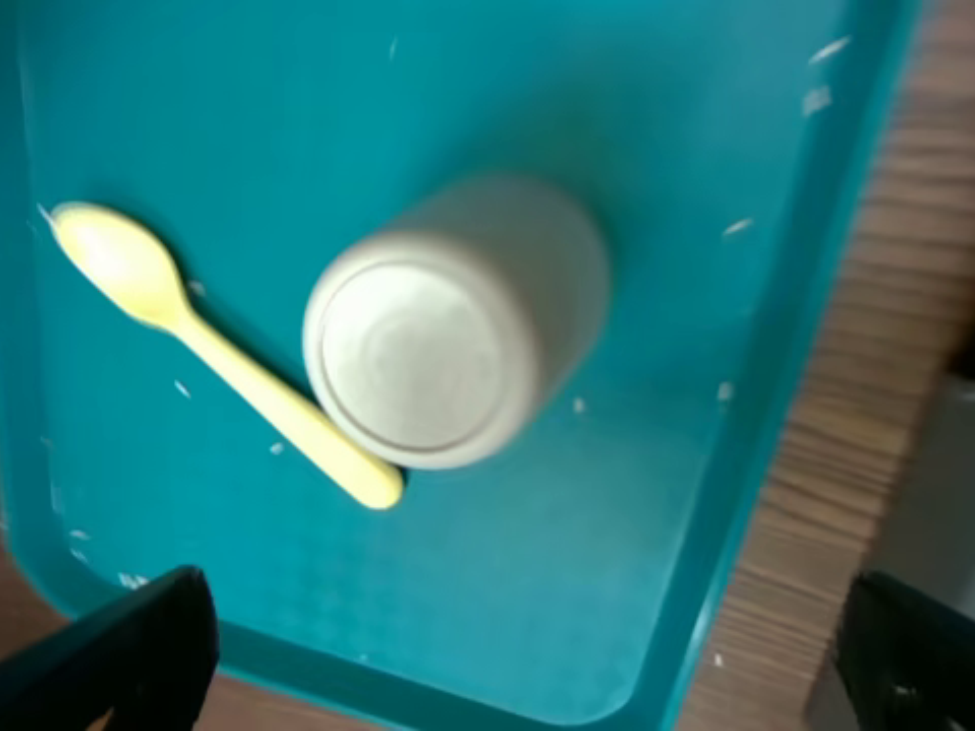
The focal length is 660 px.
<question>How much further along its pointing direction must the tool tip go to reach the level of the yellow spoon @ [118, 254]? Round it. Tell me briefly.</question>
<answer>Estimated 6 in.</answer>
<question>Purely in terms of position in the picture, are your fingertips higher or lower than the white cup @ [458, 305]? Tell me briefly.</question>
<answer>In the picture, the fingertips appear lower than the white cup @ [458, 305].</answer>
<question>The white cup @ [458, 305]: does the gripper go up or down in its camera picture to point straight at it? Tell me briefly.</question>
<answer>Up, as the camera sees it.</answer>
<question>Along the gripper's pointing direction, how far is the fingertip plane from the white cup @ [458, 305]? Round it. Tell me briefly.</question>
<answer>Around 2 in forward.</answer>
